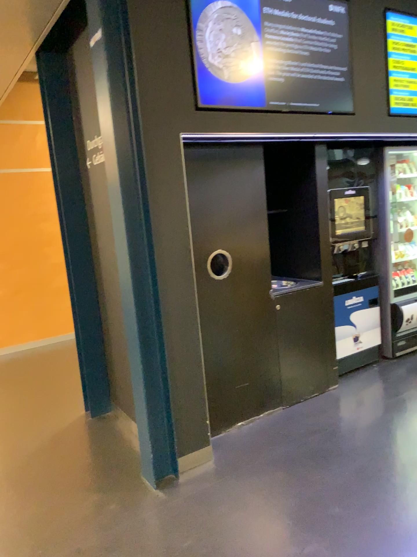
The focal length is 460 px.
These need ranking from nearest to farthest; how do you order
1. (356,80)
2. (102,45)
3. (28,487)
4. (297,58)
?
(102,45)
(28,487)
(297,58)
(356,80)

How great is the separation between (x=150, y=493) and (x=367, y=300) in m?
2.38

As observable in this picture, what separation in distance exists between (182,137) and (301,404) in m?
2.04

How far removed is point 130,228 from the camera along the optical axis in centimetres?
233

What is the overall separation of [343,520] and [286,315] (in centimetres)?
144

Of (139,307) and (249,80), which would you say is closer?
(139,307)

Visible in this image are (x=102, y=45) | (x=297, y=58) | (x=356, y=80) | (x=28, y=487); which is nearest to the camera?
(x=102, y=45)

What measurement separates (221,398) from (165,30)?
2.18 m

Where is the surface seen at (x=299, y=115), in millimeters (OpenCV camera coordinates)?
(584, -994, 2924)

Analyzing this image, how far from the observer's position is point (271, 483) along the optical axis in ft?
7.95

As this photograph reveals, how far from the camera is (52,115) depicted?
3201 millimetres

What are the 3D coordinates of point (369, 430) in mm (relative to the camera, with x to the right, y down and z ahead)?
(996, 974, 2842)

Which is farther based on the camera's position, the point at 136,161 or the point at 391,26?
the point at 391,26

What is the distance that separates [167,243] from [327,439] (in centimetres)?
154

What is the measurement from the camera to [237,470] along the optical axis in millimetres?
2586

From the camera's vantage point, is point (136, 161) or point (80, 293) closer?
point (136, 161)

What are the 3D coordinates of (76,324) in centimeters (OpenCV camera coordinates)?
(-98, 38, 342)

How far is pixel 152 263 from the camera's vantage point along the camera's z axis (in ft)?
7.90

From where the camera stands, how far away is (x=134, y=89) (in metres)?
2.32

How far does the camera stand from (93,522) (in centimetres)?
222

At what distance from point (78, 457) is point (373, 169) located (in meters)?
3.04

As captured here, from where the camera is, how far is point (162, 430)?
2.54 meters

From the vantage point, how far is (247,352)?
3.11 m
